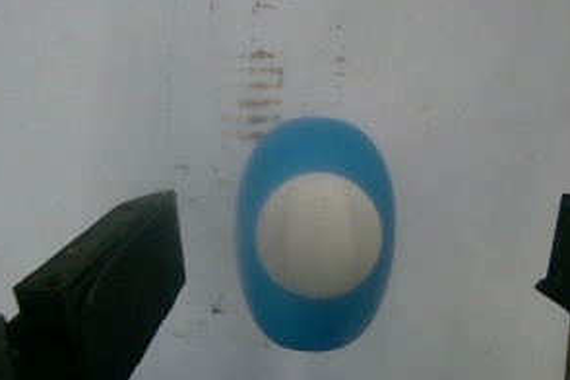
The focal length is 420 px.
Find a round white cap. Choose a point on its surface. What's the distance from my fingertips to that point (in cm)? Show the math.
Where the fingertips would meet: at (358, 208), depth ≈ 11.4 cm
Round white cap: at (318, 237), depth ≈ 10.1 cm
Ahead = object depth − fingertip depth = 10.1 − 11.4 = -1.3 cm
Right of the fingertips ≈ -1.0 cm
Down from the fingertips ≈ 0.6 cm
Total distance = √(ahead² + right² + down²) = √((-1.3)² + (-1.0)² + 0.6²) = 1.7 cm
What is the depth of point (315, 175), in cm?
10.6
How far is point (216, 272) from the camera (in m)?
0.29
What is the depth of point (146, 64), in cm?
28.9
